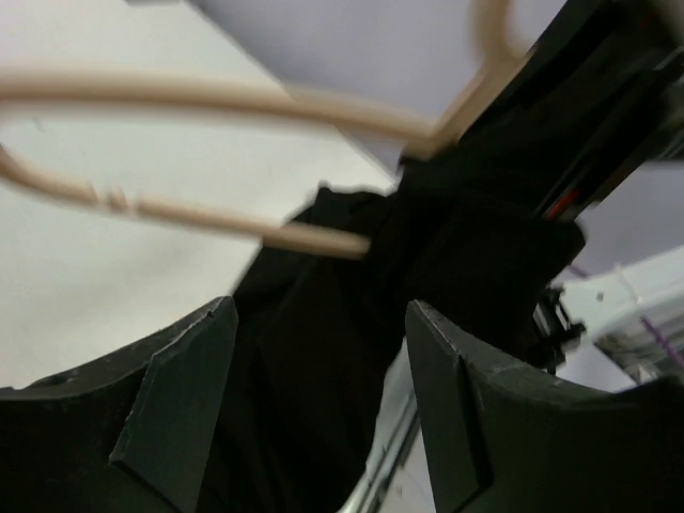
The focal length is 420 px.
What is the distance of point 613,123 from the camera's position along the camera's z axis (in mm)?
188

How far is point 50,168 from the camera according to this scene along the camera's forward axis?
378mm

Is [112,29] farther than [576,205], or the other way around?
[112,29]

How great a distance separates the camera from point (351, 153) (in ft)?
2.08

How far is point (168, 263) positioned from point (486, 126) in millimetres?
303

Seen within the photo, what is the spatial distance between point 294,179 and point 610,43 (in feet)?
1.32

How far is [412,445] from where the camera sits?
1.404 feet

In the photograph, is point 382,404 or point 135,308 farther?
point 382,404

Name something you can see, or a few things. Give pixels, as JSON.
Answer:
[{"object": "t-shirt", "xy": [353, 321]}, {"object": "hanger", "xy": [214, 102]}]

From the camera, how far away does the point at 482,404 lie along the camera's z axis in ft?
0.23

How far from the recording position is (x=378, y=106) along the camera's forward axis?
73.6 cm

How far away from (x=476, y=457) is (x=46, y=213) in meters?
0.40

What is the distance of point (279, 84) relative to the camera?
0.69 m

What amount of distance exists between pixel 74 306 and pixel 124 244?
0.237ft

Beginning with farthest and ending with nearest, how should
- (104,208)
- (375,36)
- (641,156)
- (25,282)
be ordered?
(375,36) > (104,208) > (25,282) > (641,156)

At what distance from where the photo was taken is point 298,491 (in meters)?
0.34

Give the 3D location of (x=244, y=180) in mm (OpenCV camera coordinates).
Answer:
(-106, -95, 494)

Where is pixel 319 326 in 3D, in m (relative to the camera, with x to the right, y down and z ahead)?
(-0.013, 0.057, 0.361)
